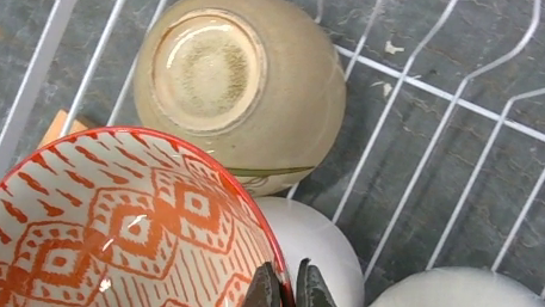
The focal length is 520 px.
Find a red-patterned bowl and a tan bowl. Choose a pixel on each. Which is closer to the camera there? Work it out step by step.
Red-patterned bowl: at (118, 243), depth ≈ 18.9 cm
Tan bowl: at (237, 75), depth ≈ 24.0 cm
Compare the depths: 18.9 < 24.0
Closer: red-patterned bowl
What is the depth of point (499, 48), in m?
0.301
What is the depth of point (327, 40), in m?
0.272
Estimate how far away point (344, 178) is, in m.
0.320
